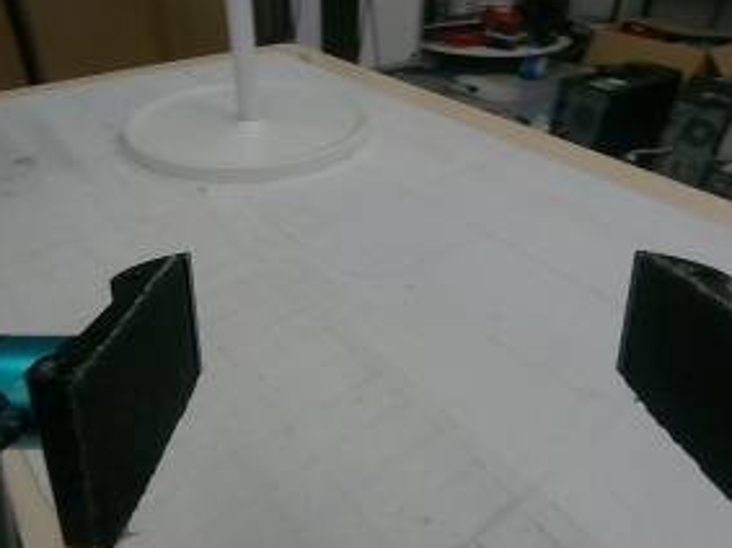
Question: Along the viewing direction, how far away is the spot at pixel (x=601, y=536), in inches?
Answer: 7.7 in

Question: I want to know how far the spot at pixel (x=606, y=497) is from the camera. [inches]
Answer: 8.2 in

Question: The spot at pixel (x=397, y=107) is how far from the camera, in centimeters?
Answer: 54.0 cm

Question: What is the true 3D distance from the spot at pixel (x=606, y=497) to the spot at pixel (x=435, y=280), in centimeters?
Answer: 14.0 cm

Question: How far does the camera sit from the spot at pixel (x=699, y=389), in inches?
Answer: 3.3 in

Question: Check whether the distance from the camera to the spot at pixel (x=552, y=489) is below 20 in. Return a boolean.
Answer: true

